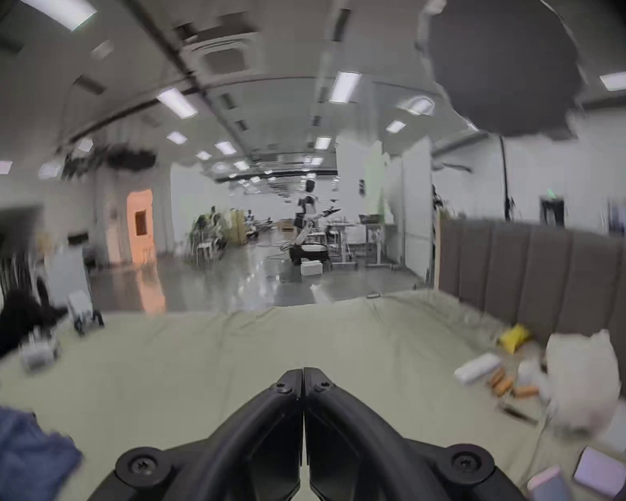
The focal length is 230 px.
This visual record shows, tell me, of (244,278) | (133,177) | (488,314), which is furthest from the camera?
(133,177)

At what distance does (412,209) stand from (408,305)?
244.8cm

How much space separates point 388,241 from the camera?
409.2 cm

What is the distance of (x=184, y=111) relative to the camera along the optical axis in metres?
3.844

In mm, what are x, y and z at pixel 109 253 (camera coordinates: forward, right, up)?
(5249, -6320, 68)

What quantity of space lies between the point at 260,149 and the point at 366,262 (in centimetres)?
538.9

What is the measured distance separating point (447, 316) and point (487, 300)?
0.168m

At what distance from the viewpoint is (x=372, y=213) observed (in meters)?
4.002

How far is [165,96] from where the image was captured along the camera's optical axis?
9.967ft

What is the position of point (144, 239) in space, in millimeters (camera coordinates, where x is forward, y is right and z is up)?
(5942, -5287, 457)

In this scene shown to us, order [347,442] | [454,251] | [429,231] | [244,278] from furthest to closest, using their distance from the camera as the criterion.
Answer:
1. [244,278]
2. [429,231]
3. [454,251]
4. [347,442]

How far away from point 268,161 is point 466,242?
23.547 ft

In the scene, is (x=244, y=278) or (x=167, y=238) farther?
(x=167, y=238)

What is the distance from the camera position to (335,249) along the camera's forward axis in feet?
15.064

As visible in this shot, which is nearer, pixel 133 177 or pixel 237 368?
pixel 237 368

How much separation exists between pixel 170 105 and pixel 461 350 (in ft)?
17.673

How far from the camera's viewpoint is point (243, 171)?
699.5cm

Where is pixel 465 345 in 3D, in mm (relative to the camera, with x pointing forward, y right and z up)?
(509, 431, -255)

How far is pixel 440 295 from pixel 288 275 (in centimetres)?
287.9

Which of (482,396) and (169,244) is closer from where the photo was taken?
(482,396)

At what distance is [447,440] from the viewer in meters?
0.248

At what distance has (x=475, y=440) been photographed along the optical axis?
0.227 metres

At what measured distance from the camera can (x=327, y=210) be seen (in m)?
4.058
